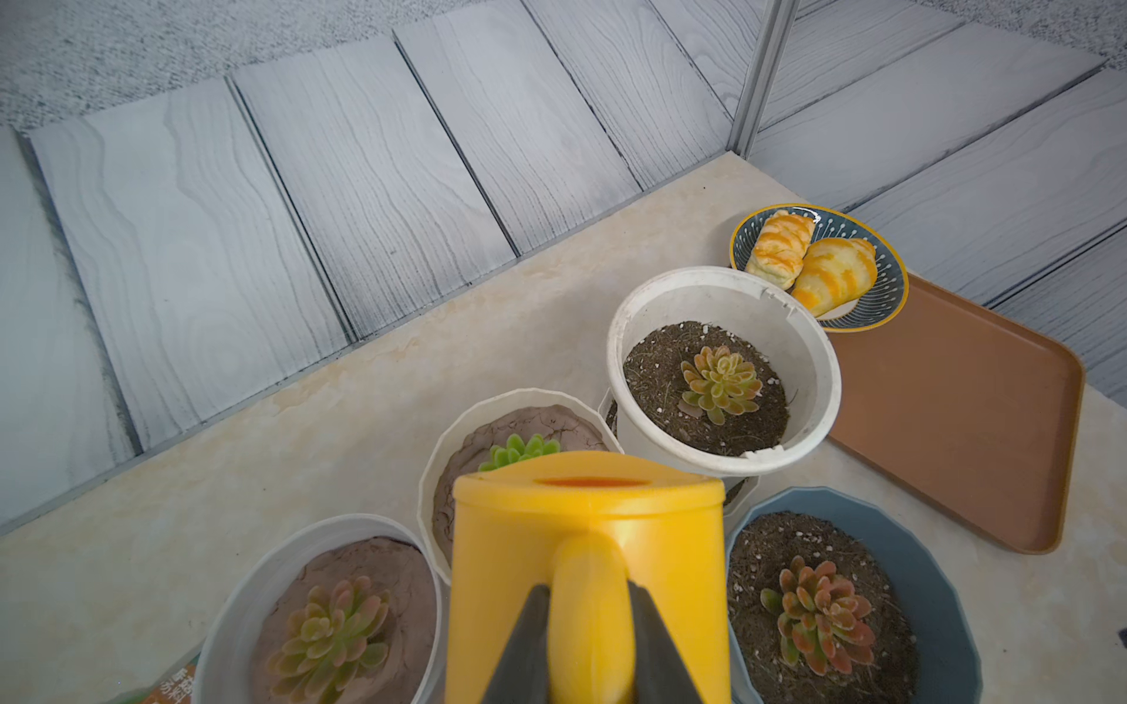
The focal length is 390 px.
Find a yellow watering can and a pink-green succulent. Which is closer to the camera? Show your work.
Yellow watering can: at (589, 612), depth ~ 6.2 cm
Pink-green succulent: at (722, 379), depth ~ 30.6 cm
Depths: 6.2 < 30.6
Closer: yellow watering can
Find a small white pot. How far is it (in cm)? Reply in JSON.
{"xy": [232, 636], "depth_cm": 22.8}
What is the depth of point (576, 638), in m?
0.06
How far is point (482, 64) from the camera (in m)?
0.39
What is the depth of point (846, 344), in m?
0.46
